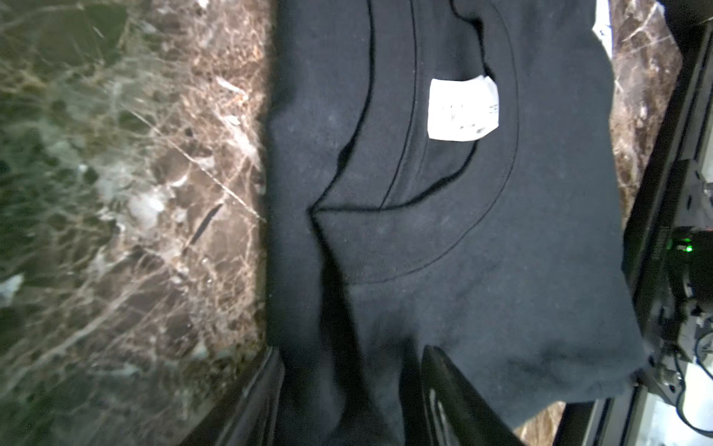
the black t-shirt seen at [463, 239] up/down from approach axis (gripper frame) ... 3.0 cm up
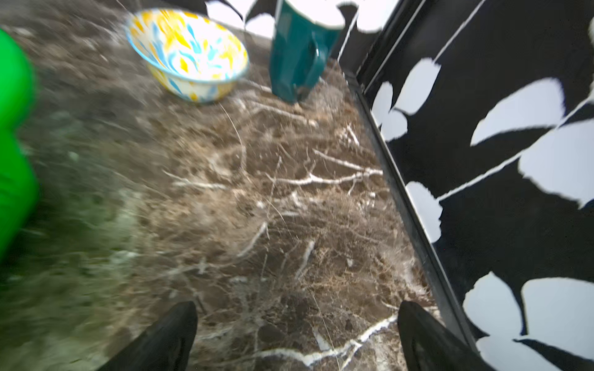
the dark green mug up/down from approach axis (gripper frame) ... 11.9 cm up
